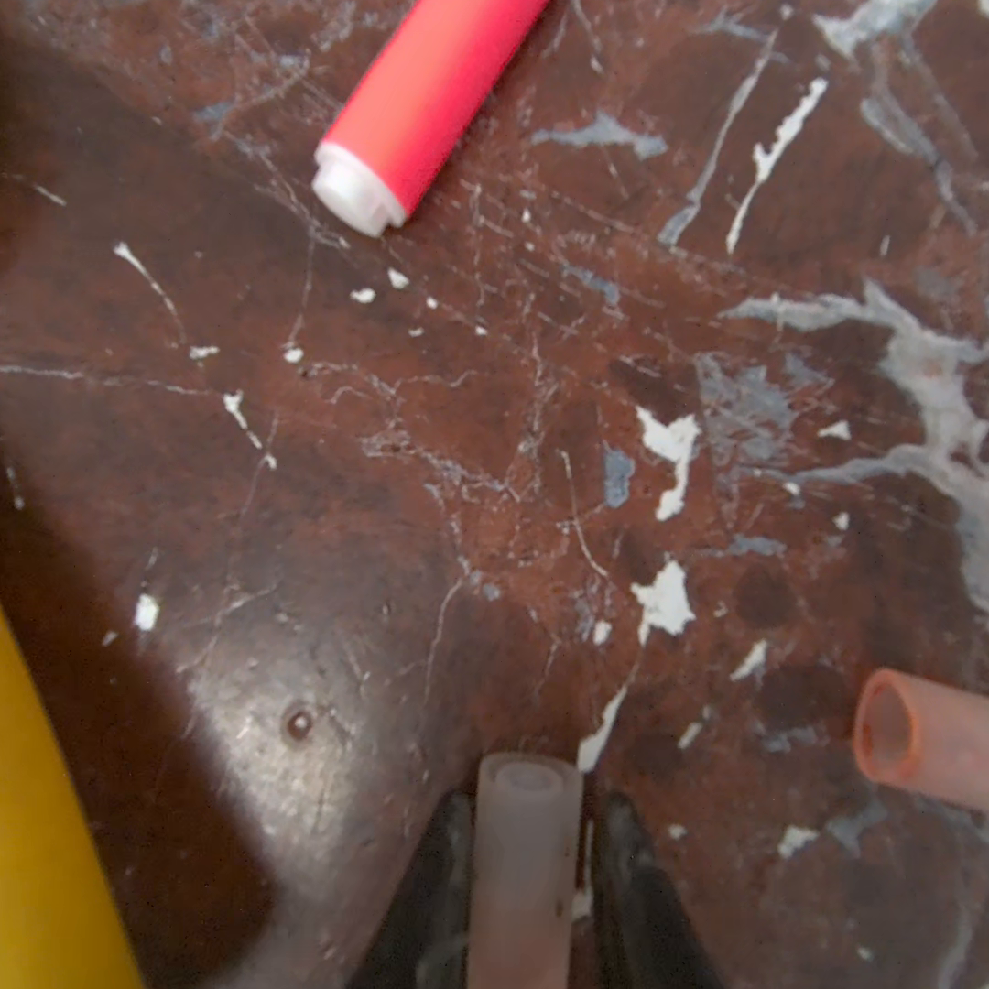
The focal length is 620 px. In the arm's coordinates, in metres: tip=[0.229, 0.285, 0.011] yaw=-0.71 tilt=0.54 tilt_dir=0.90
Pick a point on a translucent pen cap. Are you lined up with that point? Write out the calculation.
Translucent pen cap: at (524, 872)
Where the gripper would land: (519, 820)
Gap right in the picture ≈ 0.001 m
Gap up in the picture ≈ -0.002 m
Picture right, in the arm's axes = (cos(yaw), sin(yaw)) = (cos(-0.71), sin(-0.71)) = (0.758, -0.652)
Picture up, in the arm's axes = (-sin(yaw), cos(yaw)) = (0.652, 0.758)
Move = gap right * picture right + gap up * picture up = 0.001 * (0.758, -0.652) + (-0.002) * (0.652, 0.758) = (-0.001, -0.002) m
Target = tip + move = (0.229, 0.285) + (-0.001, -0.002) = (0.228, 0.283) m
Distance to move = sqrt((-0.001)^2 + (-0.002)^2) = 0.002 m
Lined up (within 0.02 m)? 0.002 < 0.02, so yes
